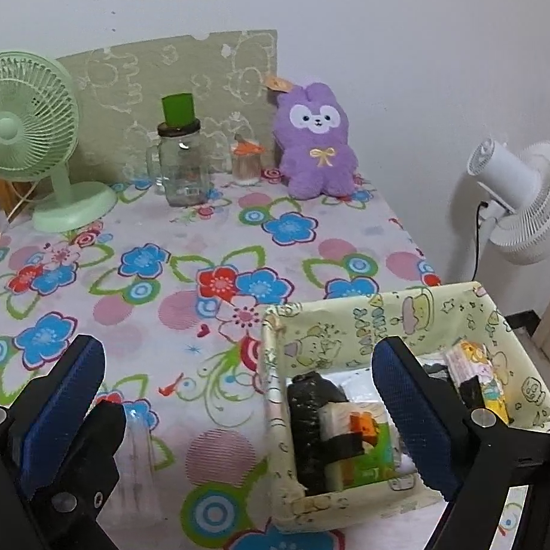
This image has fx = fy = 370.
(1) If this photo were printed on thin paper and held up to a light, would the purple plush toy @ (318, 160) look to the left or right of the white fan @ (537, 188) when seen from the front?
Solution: Left
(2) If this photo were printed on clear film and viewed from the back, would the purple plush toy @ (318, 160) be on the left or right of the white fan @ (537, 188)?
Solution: Right
